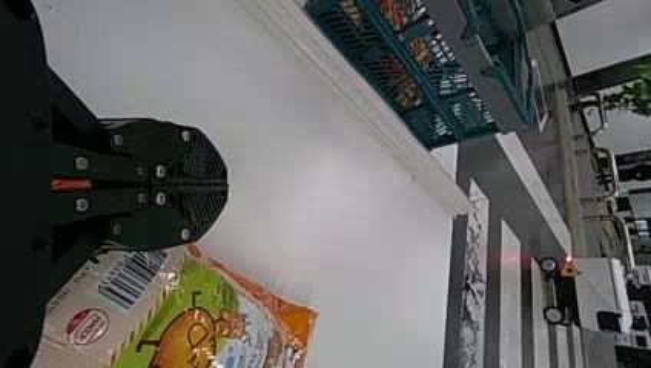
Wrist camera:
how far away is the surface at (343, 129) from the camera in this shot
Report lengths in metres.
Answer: 0.411 metres.
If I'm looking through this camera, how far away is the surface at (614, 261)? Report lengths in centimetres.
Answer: 348.2 centimetres.
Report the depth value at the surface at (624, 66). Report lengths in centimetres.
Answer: 887.2 centimetres.
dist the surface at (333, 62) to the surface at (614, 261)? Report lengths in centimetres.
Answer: 442.3 centimetres.
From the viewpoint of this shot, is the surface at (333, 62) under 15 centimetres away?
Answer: No.
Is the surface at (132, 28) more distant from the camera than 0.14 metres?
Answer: Yes.
